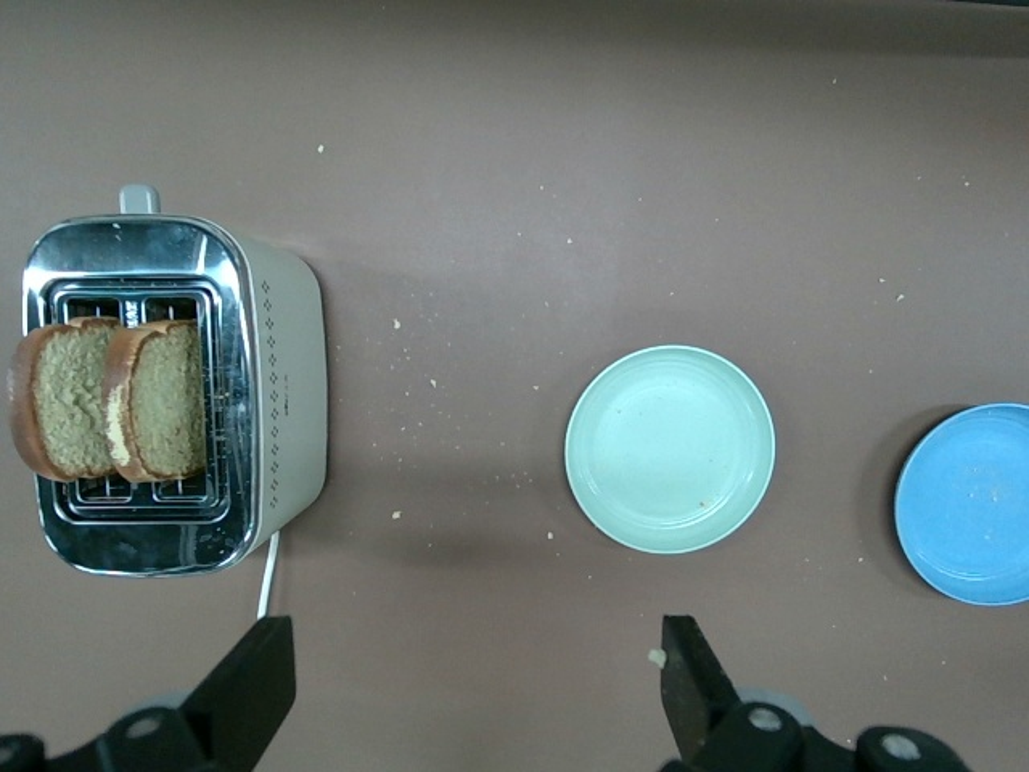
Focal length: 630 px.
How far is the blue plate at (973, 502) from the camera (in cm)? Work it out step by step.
True size ~ 18.4 cm
Edge pixels: (960, 412), (960, 600)
Apparent size = 600 - 412 = 188 px
Distance = focal length * true size / apparent size = 630 * 18.4 / 188 = 61.7 cm
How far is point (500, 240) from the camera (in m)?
0.58
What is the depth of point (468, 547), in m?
0.61
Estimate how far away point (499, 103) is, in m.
0.57
